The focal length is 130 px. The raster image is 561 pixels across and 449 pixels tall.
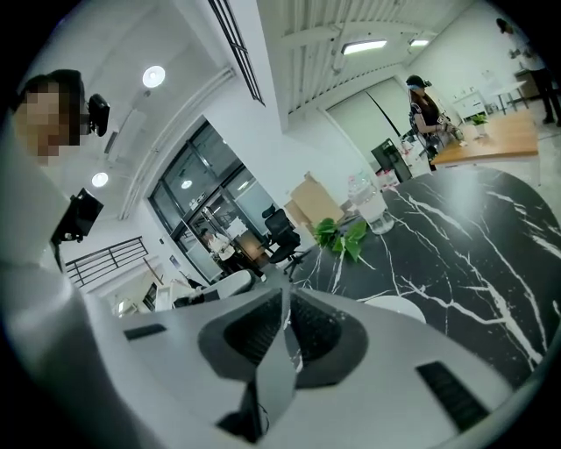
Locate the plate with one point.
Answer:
(397, 307)

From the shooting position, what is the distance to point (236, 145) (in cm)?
298.3

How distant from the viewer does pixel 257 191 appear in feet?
10.940

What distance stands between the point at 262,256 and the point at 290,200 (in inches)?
65.49

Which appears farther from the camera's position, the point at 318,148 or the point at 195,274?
the point at 195,274

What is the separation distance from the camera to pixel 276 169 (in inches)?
120.03

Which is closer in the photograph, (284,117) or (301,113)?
(284,117)

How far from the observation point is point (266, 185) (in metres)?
3.098

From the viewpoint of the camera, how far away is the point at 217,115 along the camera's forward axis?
112.12 inches

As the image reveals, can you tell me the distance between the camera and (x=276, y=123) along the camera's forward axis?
267.0 centimetres

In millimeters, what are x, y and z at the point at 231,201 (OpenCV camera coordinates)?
(-1373, -600, 3371)

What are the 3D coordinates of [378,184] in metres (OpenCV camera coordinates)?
(2.459, -1.019, 2.947)

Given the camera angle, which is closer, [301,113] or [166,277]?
[301,113]

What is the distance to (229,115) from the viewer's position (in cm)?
285.1

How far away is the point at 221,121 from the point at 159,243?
4.219 meters

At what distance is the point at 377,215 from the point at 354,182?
0.118 m

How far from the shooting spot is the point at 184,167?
11.078 feet

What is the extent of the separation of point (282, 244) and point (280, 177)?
5.582 feet
